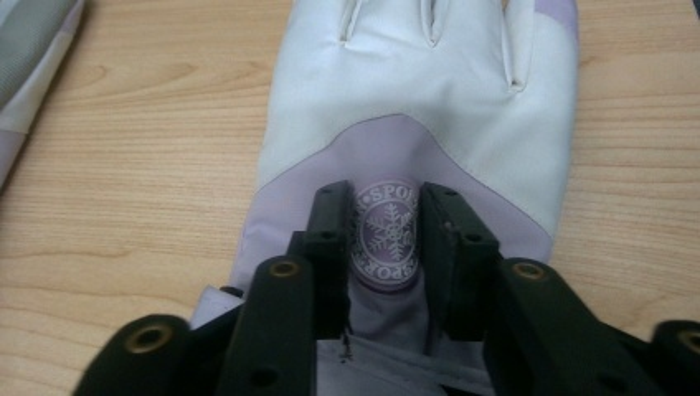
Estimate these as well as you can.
depth reading for the spot at [514, 241] - 9.7 cm
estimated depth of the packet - Not in this picture
sensor-to-spot at [273, 37] distance - 18.1 cm
round snowflake badge (x, y) - [385, 236]
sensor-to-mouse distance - Not visible
